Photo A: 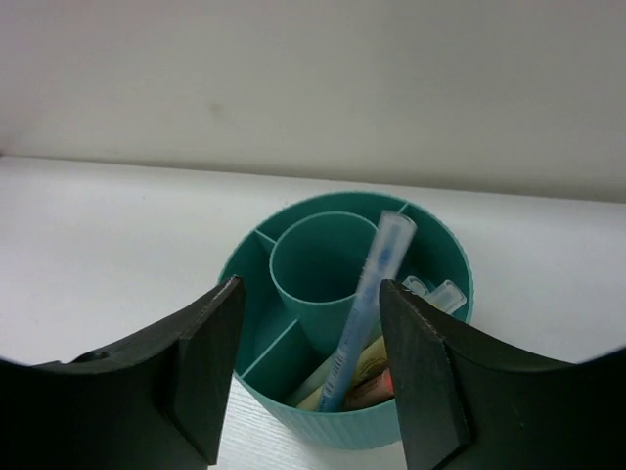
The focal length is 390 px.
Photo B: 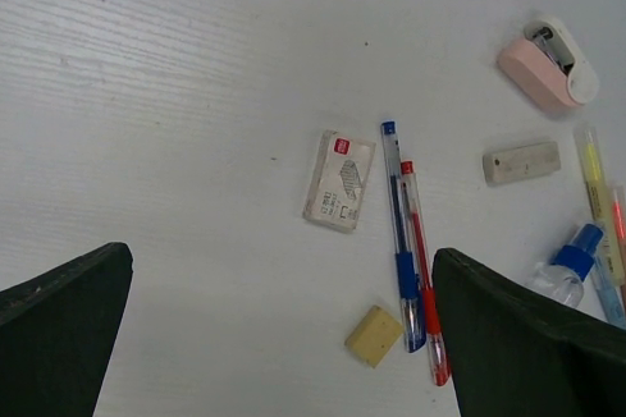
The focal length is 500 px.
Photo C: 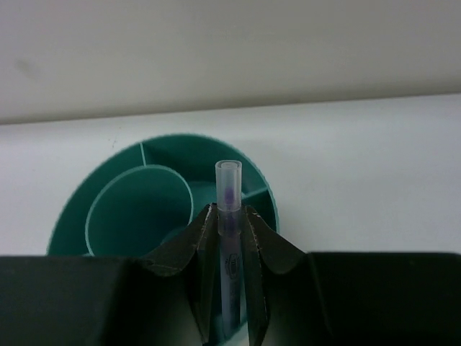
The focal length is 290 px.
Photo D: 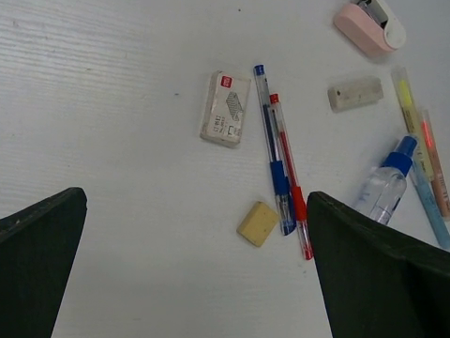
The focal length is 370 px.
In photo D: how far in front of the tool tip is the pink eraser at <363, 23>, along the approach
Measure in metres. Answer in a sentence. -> Moving straight along its axis, the tool tip reaches the level of the pink eraser at <363, 23> after 0.220 m.
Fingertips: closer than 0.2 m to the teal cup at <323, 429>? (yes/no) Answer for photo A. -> Yes.
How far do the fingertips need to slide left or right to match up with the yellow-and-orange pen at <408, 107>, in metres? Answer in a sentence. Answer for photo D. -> The left/right gap between the gripper fingers and the yellow-and-orange pen at <408, 107> measures 0.208 m right.
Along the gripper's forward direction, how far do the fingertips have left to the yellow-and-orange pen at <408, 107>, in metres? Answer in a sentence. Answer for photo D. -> Ignoring sideways offset, the yellow-and-orange pen at <408, 107> is ahead of the fingertips along the gripper's axis by 0.190 m.
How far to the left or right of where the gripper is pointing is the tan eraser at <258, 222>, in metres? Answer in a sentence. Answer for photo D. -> Centering the tool tip on the tan eraser at <258, 222> calls for a sideways translation of 0.048 m right.
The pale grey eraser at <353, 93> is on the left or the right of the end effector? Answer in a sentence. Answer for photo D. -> The side of the gripper that the pale grey eraser at <353, 93> is on is the right.
